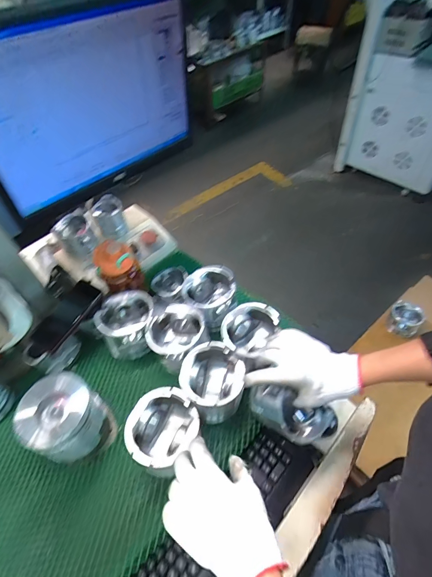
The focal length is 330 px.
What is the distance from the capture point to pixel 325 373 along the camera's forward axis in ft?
1.590

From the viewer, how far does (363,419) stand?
0.655 metres

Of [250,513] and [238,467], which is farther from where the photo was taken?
[238,467]

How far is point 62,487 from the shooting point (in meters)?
0.545

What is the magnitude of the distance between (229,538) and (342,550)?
173 millimetres

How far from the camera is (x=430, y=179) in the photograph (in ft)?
7.485

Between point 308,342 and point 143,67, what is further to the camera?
point 143,67

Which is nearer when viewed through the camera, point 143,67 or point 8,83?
point 8,83

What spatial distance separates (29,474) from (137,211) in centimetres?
64.1

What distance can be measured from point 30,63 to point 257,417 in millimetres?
670

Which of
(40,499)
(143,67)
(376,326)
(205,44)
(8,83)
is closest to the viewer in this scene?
(8,83)

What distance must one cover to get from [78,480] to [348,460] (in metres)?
0.489

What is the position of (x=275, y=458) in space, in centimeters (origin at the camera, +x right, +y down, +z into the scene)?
(11.3, 32.4, 62.1)

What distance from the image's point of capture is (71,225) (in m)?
0.825

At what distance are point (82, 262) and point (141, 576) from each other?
0.633 metres

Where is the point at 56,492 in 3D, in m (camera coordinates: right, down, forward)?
(-0.264, 0.339, 0.541)

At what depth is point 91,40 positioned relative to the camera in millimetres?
529

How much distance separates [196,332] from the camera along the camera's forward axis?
2.178 ft

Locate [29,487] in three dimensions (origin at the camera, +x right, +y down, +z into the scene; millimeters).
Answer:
(-313, 334, 548)

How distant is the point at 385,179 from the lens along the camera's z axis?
2.385m

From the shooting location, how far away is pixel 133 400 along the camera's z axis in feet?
2.068

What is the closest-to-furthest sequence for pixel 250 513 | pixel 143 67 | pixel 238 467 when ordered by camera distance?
1. pixel 250 513
2. pixel 238 467
3. pixel 143 67

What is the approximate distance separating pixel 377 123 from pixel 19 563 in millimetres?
2878
